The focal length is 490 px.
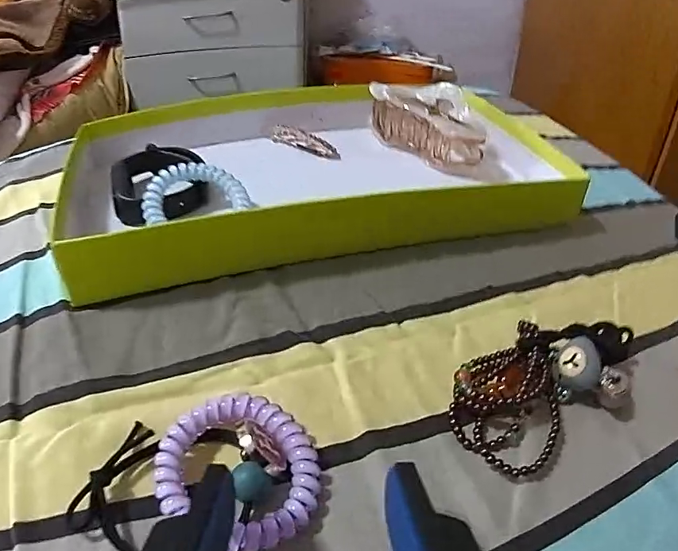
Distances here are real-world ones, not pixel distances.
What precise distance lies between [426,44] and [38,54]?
105.0cm

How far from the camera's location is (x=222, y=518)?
9.2 cm

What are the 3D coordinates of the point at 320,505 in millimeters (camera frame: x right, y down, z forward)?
(-5, 68, 134)

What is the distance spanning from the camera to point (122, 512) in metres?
0.125

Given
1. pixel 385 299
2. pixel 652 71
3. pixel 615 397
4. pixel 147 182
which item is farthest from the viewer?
pixel 652 71

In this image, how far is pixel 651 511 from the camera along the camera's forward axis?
0.133m

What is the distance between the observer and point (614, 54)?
774mm

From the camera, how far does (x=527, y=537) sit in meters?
0.127

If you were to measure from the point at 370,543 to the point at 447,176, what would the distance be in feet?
0.754

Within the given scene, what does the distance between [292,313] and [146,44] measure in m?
0.952

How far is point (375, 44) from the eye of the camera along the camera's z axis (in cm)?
124.2

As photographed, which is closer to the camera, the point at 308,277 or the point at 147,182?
the point at 308,277

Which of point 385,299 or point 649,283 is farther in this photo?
point 649,283

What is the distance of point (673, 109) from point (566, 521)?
0.786 meters

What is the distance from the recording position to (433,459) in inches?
5.84

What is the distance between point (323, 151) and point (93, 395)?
0.208 meters

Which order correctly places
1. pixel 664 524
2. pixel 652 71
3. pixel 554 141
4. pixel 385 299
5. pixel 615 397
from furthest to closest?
pixel 652 71, pixel 554 141, pixel 385 299, pixel 615 397, pixel 664 524

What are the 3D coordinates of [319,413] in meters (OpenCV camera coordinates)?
(-0.007, 0.046, 0.160)

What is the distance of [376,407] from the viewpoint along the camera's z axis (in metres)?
0.163

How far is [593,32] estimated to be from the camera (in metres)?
0.845

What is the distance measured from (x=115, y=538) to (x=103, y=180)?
0.224 meters

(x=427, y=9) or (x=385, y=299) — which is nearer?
(x=385, y=299)

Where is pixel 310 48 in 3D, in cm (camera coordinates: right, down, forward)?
(-6.9, -63.1, 125.3)
